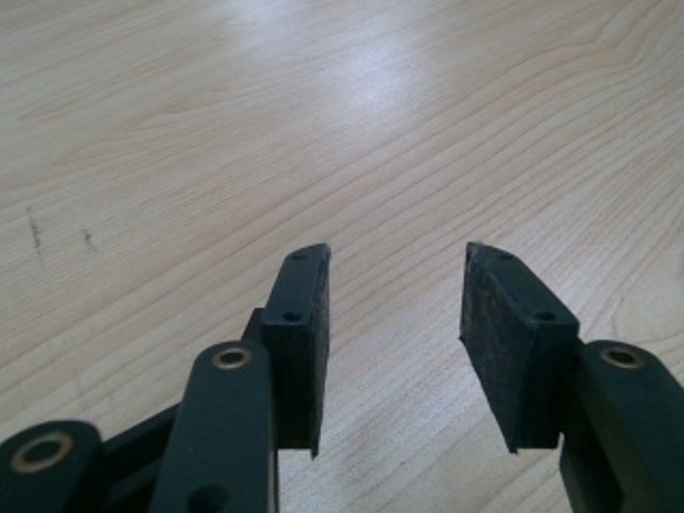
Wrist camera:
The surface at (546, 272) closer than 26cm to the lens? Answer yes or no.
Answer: yes
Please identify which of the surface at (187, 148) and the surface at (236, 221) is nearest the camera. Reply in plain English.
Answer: Pretty sure it's the surface at (236, 221).
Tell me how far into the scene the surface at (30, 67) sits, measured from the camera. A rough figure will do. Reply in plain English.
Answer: That's 30cm.
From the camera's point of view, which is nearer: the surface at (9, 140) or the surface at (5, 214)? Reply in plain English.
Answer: That's the surface at (5, 214).
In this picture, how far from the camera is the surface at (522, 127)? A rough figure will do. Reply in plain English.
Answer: Its depth is about 23cm.
